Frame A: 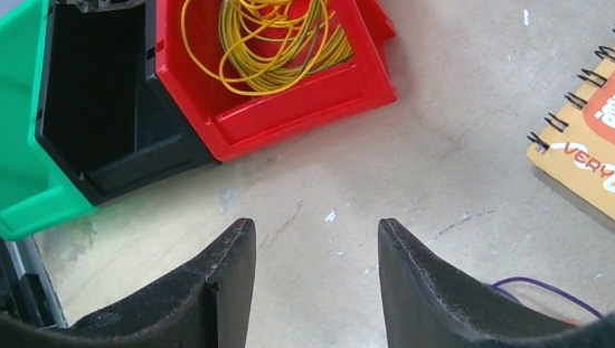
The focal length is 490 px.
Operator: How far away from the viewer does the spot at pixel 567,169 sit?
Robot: 21.2 centimeters
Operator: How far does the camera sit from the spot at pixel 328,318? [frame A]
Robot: 27.2 centimeters
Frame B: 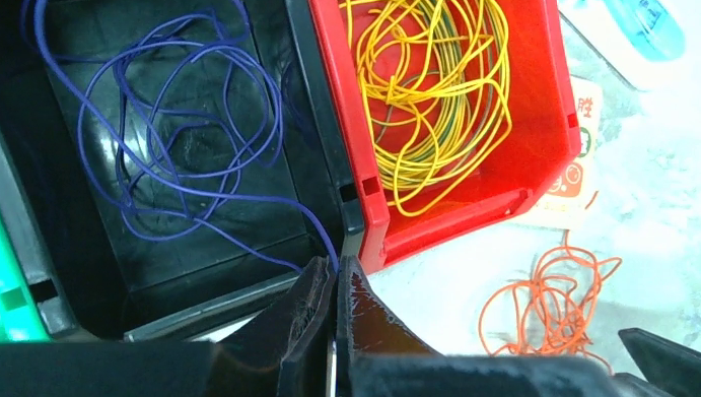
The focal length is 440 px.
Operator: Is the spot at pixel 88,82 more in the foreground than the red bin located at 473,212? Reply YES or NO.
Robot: YES
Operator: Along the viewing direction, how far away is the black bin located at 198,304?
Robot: 20.1 centimeters
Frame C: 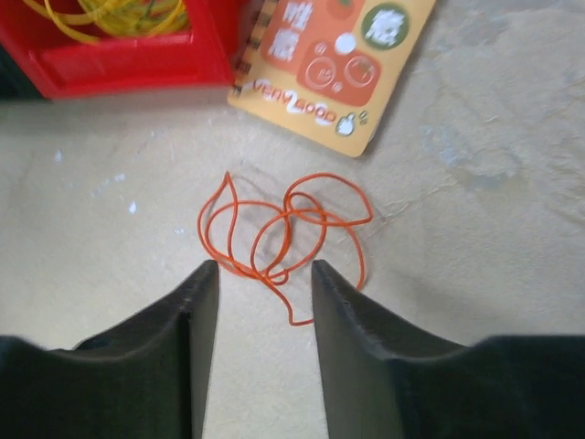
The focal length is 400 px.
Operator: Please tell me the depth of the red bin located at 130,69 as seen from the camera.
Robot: 20.0 centimeters
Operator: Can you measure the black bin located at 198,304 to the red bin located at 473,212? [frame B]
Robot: 15.1 centimeters
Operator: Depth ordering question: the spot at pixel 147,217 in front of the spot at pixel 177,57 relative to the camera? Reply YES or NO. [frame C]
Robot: NO
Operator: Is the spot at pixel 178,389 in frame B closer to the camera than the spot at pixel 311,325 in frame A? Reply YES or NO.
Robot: YES
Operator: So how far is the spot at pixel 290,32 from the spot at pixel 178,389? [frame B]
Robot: 15.4 centimeters
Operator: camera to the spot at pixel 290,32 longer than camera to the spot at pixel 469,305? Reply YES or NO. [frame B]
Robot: NO
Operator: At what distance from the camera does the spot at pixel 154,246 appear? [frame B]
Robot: 22.8 centimeters
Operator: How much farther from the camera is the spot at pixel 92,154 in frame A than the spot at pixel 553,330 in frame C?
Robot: 17.8 centimeters
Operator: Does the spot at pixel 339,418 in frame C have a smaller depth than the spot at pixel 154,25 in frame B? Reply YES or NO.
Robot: YES
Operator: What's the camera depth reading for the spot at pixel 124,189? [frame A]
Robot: 34.7 centimeters
